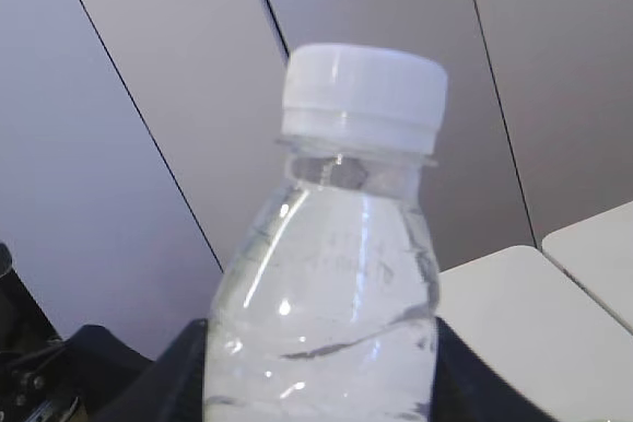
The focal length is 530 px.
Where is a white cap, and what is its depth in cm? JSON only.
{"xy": [352, 96], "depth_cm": 9.7}
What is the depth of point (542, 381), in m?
0.544
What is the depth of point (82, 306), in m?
1.389
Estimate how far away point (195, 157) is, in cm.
131.8
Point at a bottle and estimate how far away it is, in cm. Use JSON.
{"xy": [320, 359], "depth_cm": 9.4}
